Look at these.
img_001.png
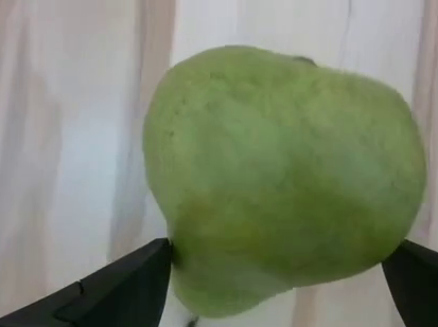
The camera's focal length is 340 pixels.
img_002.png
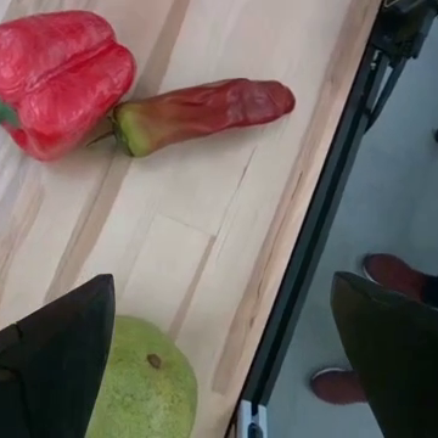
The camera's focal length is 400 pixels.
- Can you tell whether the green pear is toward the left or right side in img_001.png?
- Right.
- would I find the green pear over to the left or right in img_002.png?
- Left.
